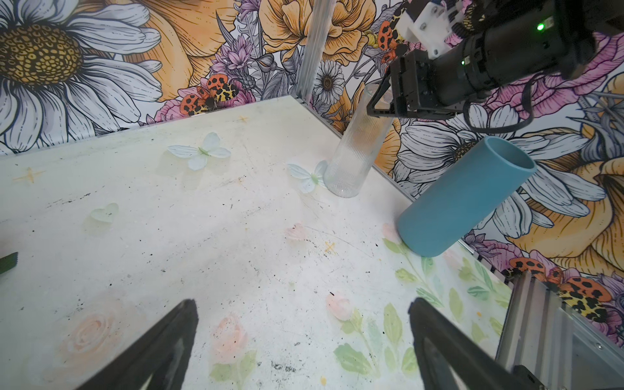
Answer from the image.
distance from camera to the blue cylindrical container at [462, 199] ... 33.8 centimeters
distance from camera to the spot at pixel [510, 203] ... 45.5 centimeters
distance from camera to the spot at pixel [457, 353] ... 7.0 centimeters
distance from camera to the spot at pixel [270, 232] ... 38.1 centimeters
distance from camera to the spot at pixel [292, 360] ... 27.9 centimeters
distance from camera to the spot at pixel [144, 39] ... 39.5 centimeters
